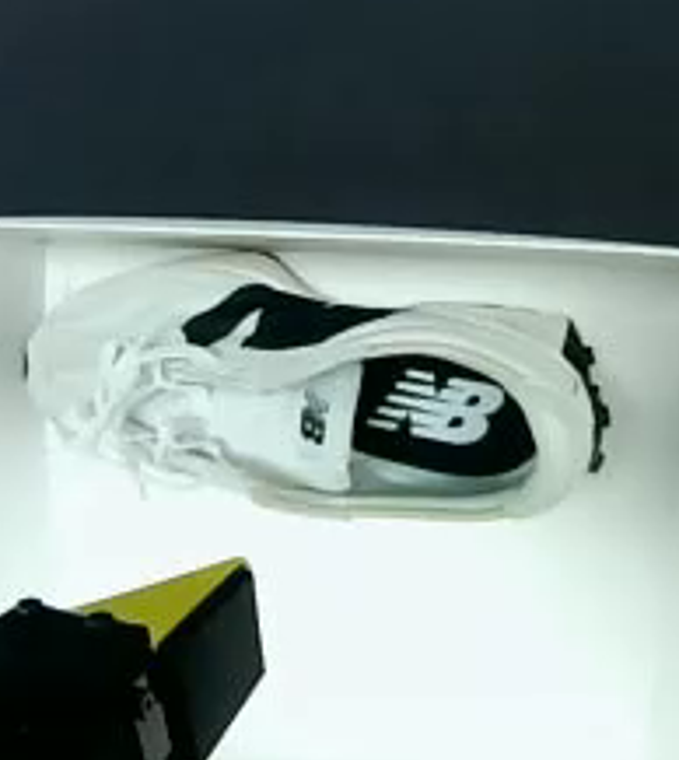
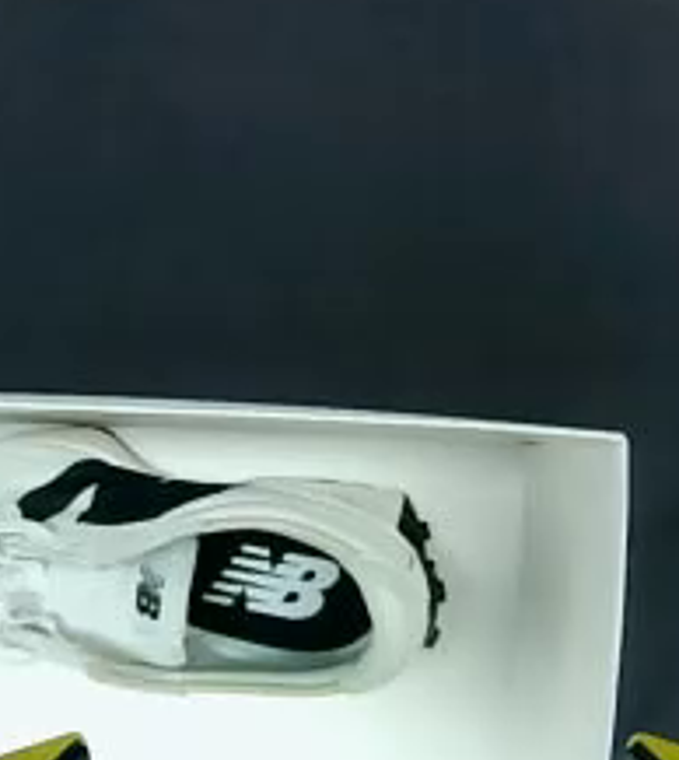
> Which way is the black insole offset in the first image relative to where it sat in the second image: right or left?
Right.
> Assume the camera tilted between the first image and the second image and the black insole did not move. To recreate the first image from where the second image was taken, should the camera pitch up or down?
Down.
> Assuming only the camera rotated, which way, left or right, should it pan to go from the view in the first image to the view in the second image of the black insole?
Right.
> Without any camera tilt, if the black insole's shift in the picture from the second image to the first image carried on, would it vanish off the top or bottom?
Top.
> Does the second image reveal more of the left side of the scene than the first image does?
No.
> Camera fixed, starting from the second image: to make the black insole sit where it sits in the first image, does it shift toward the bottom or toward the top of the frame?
Toward the top.
